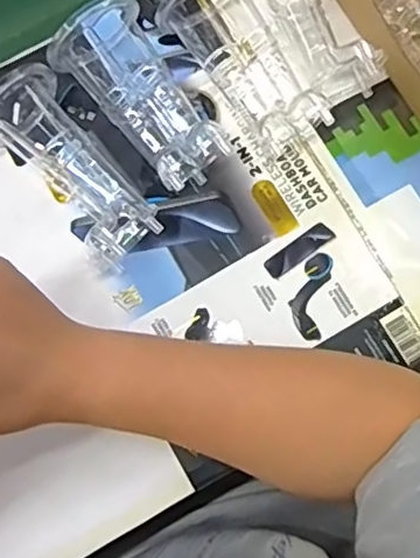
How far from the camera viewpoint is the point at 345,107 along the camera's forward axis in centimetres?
47.1

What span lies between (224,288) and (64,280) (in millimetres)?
112

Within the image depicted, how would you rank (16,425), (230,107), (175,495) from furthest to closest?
(230,107)
(175,495)
(16,425)

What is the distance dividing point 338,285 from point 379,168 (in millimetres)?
89

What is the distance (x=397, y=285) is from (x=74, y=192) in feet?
0.765

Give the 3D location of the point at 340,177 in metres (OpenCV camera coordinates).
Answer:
(0.092, -0.072, 0.459)

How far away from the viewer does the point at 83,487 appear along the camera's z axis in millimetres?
428

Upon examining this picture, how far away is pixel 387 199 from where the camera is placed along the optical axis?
0.454 metres

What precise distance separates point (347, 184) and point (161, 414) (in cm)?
21.3

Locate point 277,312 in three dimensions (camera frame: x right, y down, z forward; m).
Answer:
(0.046, 0.023, 0.444)

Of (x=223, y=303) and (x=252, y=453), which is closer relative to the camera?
(x=252, y=453)

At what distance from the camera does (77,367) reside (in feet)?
1.074

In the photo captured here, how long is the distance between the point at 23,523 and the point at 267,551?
159mm

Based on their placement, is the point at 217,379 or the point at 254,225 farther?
the point at 254,225

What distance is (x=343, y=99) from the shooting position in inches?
18.51

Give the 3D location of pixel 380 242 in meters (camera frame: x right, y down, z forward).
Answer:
(0.118, -0.025, 0.449)

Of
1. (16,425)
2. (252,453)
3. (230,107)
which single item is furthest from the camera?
(230,107)

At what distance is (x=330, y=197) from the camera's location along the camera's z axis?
0.458 metres

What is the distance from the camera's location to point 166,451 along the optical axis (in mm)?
428

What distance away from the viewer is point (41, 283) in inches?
18.06

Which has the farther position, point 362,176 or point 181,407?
point 362,176

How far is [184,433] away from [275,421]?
5.1 centimetres

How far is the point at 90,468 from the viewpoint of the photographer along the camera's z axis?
0.430 m
